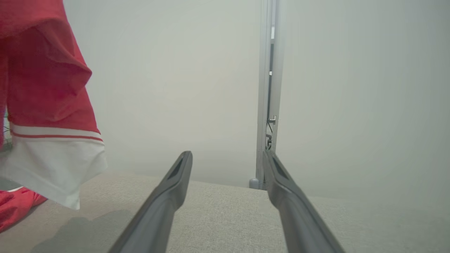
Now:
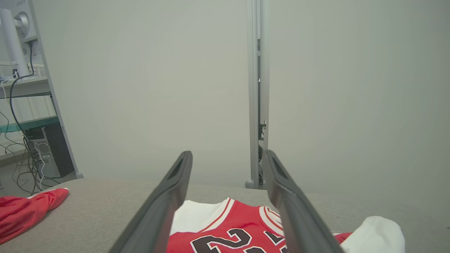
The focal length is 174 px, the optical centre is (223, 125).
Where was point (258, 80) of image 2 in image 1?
[270, 74]
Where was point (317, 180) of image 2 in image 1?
[326, 182]
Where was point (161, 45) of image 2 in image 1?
[165, 29]
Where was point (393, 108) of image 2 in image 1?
[414, 108]
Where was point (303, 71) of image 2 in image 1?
[319, 63]
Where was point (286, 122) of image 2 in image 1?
[297, 118]
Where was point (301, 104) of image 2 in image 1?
[314, 99]
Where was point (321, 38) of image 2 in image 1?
[341, 28]
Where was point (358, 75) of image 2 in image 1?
[378, 70]
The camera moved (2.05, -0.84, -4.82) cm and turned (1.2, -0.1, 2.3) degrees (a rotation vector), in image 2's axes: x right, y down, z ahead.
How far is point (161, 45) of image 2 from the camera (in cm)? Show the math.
Match in image 1: (165, 29)
Lens distortion: small
With the camera's turn undone = (165, 29) rotated by (-1.2, 0.1, -2.3) degrees = (162, 36)
Shift in y = 36 − 45 = -9 px, too small to triangulate
Depth by eye ≈ 67.6 cm
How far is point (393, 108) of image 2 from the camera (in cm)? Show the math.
Match in image 1: (414, 108)
Lens distortion: too large to triangulate
Depth by eye ≈ 55.0 cm
